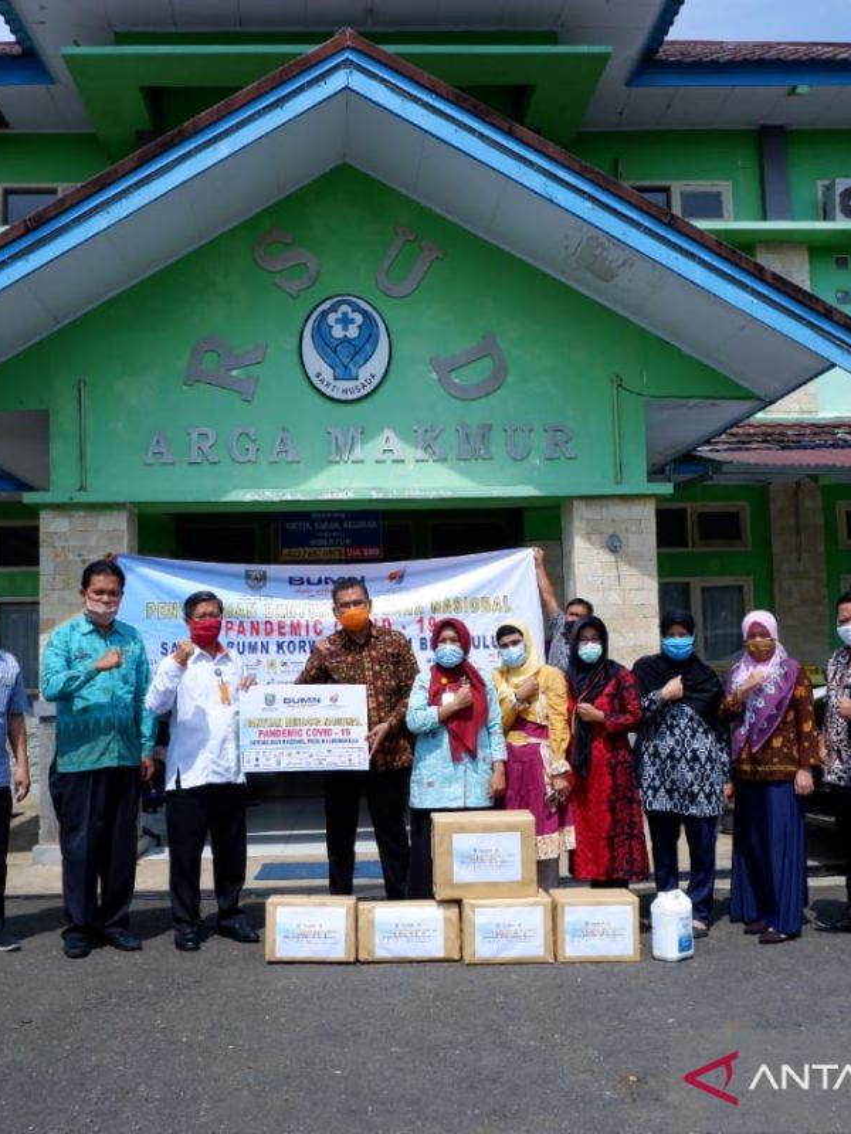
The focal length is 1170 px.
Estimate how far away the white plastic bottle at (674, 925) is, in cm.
580.1
